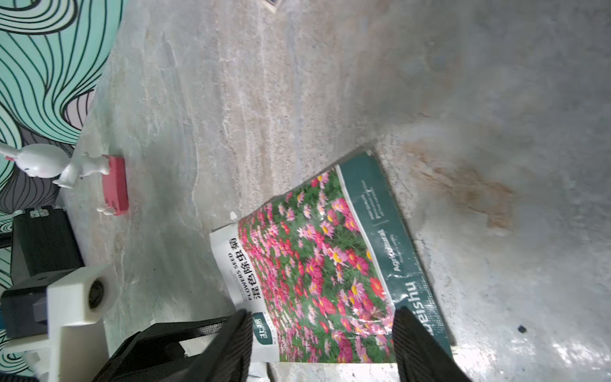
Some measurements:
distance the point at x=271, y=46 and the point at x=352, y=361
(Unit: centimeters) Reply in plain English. The straight-line distance between the point at x=271, y=46 and the point at x=352, y=361 is 20.7 centimeters.
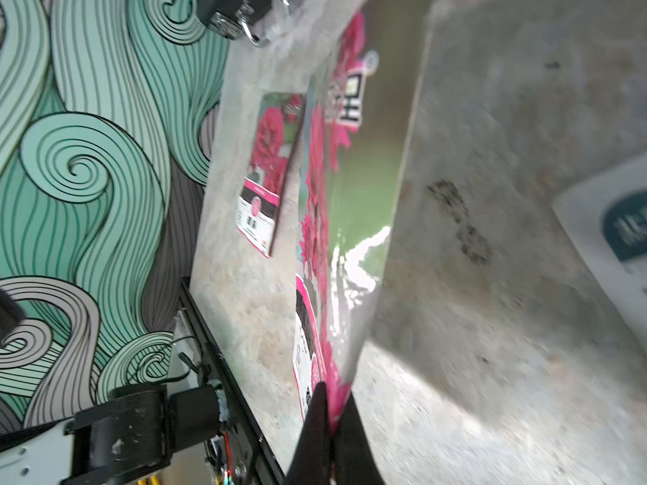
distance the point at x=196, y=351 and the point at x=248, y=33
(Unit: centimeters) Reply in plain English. The straight-line distance between the point at x=196, y=351 and the point at x=248, y=33 is 46.1 centimeters.
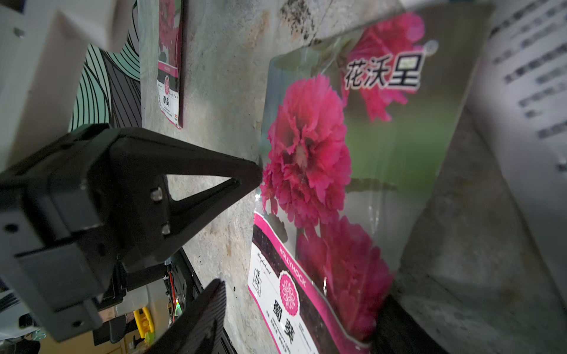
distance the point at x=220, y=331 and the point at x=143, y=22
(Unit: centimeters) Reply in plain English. The straight-line distance between the point at x=220, y=331 and the point at x=143, y=22 is 50.0 centimeters.
